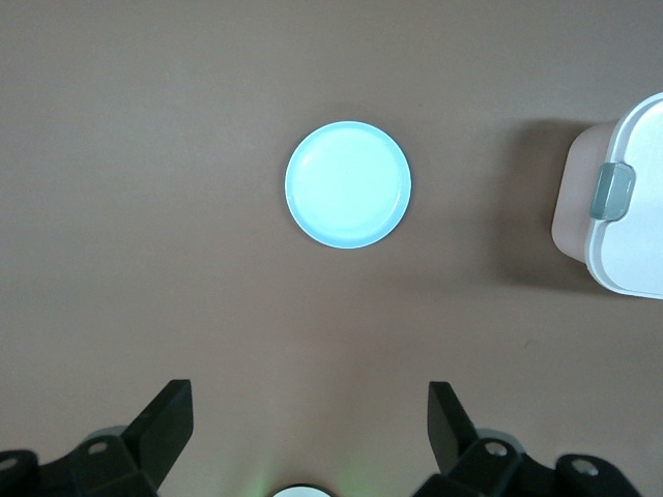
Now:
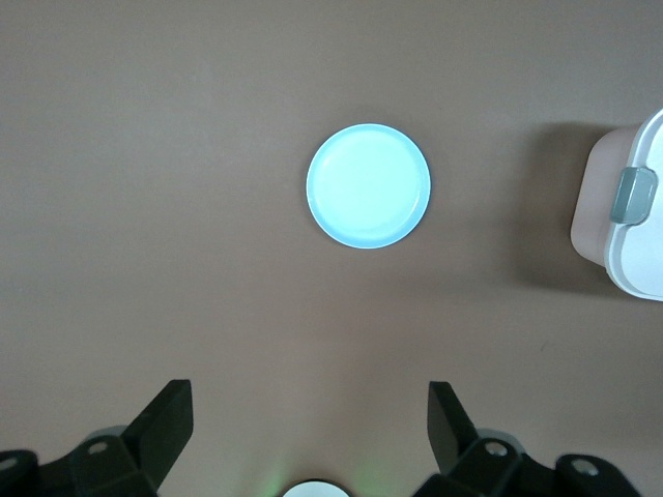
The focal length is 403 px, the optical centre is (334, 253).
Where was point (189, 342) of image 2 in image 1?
[167, 347]
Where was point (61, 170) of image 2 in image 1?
[28, 171]
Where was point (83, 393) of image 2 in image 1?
[56, 403]
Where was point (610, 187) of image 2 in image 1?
[589, 184]
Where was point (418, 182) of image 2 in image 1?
[398, 180]
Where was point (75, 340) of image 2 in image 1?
[47, 347]
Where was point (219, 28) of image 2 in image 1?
[192, 23]
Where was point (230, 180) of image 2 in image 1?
[206, 180]
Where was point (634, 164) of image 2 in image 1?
[612, 159]
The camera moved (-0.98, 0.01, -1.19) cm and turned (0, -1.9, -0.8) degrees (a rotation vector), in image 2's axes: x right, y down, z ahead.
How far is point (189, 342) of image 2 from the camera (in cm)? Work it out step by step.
Same point in image 1: (167, 347)
Lens distortion: small
With the camera's turn undone = (167, 347) rotated by (0, 1.9, 0.8) degrees = (181, 344)
Shift in x = 181 − 189 = -8 px, too small to triangulate
Estimated depth ≈ 68.6 cm
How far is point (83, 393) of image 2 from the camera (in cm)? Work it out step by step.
Same point in image 1: (56, 403)
Lens distortion: small
With the camera's turn undone = (56, 403) rotated by (0, 1.9, 0.8) degrees = (73, 396)
Shift in x = 73 − 83 = -10 px
Pixels from centre = 73 − 334 = -261 px
Depth = (focal length × move right − pixels from centre × move ahead) / shift = (403 × (-0.98) − (-261) × (-1.19)) / (-10) = (-394.94 − 310.59) / (-10) = -705.53 / (-10) = 70.6 cm
